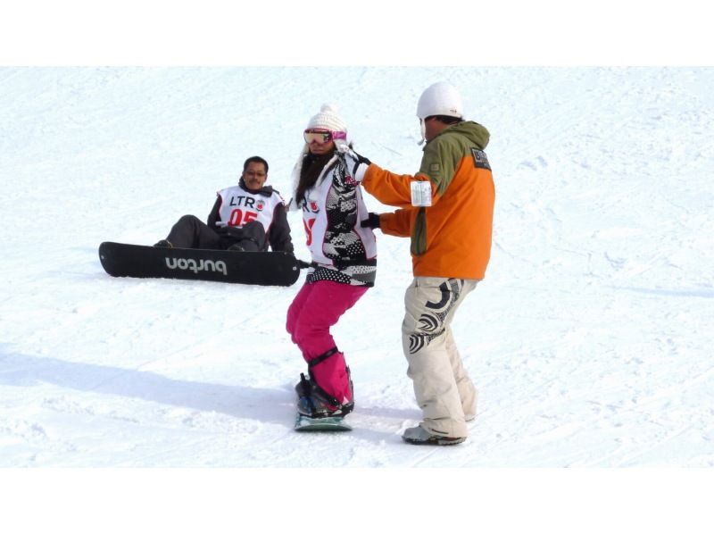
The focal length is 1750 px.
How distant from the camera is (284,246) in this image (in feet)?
48.0

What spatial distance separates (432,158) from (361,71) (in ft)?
71.8

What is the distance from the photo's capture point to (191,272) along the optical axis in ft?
45.9

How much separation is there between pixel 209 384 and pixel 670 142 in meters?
12.9

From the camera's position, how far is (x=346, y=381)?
8867 millimetres

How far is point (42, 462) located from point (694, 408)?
3.34 m

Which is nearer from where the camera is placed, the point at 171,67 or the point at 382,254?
the point at 382,254

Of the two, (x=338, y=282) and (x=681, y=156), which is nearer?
(x=338, y=282)

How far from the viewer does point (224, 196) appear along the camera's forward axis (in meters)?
14.6

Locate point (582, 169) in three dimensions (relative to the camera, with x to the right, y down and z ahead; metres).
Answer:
(2.63, -1.14, 20.47)

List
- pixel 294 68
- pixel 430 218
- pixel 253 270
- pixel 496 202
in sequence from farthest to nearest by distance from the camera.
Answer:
pixel 294 68 → pixel 496 202 → pixel 253 270 → pixel 430 218

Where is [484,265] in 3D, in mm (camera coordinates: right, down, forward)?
(590, -6, 8125)

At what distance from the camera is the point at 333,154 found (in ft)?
27.4

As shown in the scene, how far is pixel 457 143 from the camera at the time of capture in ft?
25.5

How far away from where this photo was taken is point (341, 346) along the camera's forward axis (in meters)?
11.3

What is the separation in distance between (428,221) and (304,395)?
4.85 ft

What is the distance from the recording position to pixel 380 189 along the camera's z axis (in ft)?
25.1

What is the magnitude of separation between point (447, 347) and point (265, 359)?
232 cm

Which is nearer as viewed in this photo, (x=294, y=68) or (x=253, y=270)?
(x=253, y=270)

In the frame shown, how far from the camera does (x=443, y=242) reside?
25.9 ft

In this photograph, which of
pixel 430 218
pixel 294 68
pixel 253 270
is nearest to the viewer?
pixel 430 218

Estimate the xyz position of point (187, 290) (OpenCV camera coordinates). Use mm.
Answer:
(-1317, 184, 13648)

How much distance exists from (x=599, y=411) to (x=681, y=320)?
10.8 feet
